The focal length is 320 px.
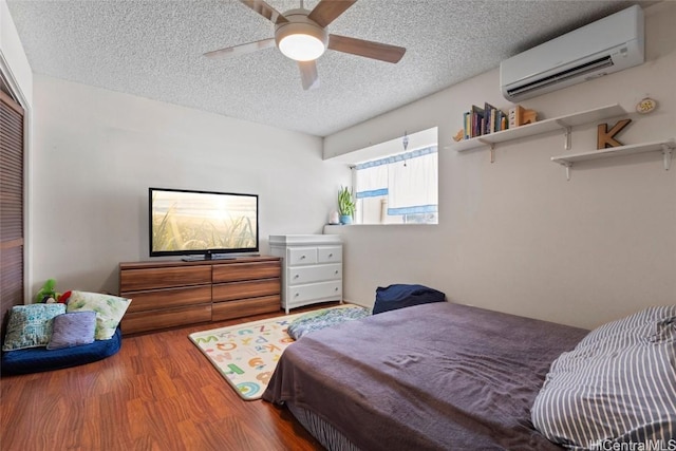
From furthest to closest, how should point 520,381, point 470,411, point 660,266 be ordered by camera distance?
1. point 660,266
2. point 520,381
3. point 470,411

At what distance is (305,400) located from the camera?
153 centimetres

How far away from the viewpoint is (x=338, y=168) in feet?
16.5

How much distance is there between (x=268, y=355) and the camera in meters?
2.57

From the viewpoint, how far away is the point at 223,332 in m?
3.12

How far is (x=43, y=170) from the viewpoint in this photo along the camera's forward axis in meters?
2.98

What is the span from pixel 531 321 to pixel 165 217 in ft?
11.4

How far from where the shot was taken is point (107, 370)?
2.33 metres

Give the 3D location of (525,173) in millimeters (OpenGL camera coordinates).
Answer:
(1541, 425, -2598)

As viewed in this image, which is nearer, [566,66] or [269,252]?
[566,66]

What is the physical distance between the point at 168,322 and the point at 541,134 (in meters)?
3.80

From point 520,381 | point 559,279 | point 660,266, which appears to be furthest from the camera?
point 559,279

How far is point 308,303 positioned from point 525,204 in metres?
2.71

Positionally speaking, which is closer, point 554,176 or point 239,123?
point 554,176

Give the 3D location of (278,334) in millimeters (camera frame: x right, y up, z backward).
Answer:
(-582, -1062, -3084)

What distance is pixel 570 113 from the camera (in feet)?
7.67

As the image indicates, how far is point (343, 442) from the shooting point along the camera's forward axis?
1346 millimetres

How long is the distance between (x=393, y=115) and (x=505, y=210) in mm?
1773

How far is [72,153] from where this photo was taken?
3119 mm

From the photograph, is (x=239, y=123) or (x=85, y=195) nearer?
(x=85, y=195)

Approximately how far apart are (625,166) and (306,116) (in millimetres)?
3159

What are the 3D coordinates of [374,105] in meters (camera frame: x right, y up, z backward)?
(0.42, 1.39, -3.65)

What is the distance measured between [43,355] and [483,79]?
417 centimetres
